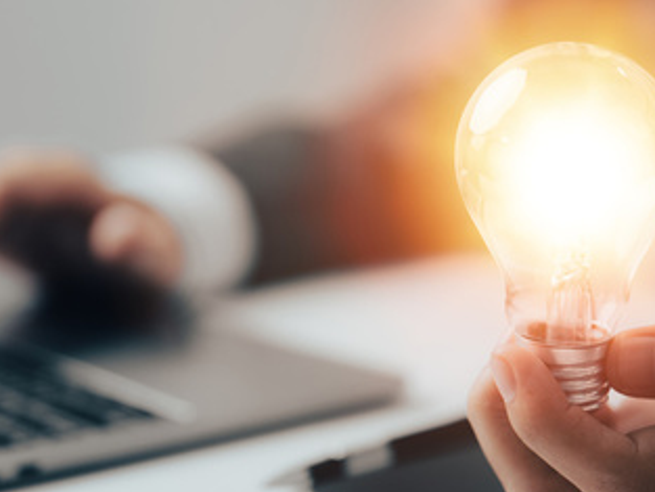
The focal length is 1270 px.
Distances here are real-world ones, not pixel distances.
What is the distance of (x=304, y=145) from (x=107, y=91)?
3.46 ft

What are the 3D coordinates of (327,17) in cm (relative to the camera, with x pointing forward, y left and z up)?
(233, 0, 42)

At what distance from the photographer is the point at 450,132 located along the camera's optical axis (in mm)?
1211

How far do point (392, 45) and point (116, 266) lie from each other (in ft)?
4.90

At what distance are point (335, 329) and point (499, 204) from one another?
409 mm

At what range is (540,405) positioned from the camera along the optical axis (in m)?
0.39

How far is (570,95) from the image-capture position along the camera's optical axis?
43 cm

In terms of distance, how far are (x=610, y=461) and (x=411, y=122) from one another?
2.64 ft

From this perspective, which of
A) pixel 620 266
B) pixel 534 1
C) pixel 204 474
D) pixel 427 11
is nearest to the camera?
pixel 620 266

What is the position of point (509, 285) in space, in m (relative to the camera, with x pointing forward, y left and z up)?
(0.49, -0.07, -0.02)

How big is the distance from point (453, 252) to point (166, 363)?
394mm

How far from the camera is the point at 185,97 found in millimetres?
2190

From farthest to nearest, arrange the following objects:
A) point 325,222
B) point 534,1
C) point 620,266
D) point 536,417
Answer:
point 534,1 > point 325,222 > point 620,266 > point 536,417

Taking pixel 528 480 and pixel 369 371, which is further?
pixel 369 371

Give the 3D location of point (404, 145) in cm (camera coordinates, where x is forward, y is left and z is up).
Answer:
(115, -7, 9)

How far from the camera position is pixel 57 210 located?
92cm

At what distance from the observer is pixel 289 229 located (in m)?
1.00

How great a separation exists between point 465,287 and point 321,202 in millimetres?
153

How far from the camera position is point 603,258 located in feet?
1.52

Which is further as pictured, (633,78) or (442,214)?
(442,214)

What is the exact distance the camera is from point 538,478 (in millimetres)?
422

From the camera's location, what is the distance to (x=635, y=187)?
17.4 inches

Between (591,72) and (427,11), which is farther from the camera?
(427,11)
